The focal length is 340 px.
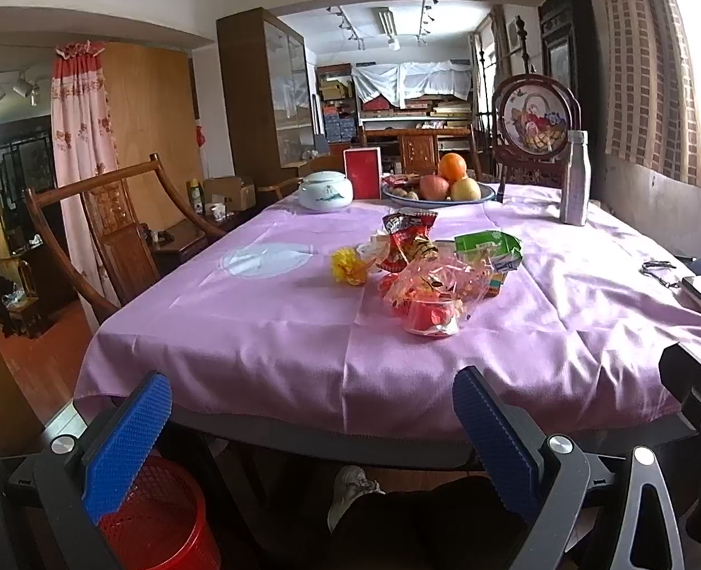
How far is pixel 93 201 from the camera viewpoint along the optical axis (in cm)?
76.6

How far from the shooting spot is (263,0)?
6.646 ft

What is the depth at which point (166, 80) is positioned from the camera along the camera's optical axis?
77.64 inches

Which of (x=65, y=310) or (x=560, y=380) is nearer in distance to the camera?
(x=560, y=380)

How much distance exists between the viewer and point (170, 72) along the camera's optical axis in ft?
6.532

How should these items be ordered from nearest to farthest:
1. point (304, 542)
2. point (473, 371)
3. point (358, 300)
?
point (473, 371)
point (358, 300)
point (304, 542)

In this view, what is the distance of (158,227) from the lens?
2131 mm

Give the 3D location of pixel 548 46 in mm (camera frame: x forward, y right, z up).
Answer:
(1669, 1442, 1622)

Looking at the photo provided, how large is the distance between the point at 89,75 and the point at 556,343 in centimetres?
229.0

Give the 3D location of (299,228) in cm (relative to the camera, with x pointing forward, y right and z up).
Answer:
(70.4, -10.5, 11.7)

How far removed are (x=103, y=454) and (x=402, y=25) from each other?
16.211 ft

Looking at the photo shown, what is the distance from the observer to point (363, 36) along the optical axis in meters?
3.920

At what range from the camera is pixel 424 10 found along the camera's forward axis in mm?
2988

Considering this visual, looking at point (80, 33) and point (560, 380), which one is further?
point (80, 33)

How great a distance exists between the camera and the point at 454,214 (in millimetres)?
730

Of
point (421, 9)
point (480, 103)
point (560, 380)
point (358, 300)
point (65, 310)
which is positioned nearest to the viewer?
point (560, 380)

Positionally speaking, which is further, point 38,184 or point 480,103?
point 480,103

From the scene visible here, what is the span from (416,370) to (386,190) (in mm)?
700

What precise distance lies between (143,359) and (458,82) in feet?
18.340

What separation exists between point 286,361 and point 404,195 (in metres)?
0.642

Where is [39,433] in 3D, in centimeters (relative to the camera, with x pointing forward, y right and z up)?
(103.5, -148.3, -75.7)

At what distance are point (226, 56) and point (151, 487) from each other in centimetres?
289.5

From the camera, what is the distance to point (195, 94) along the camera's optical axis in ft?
7.738
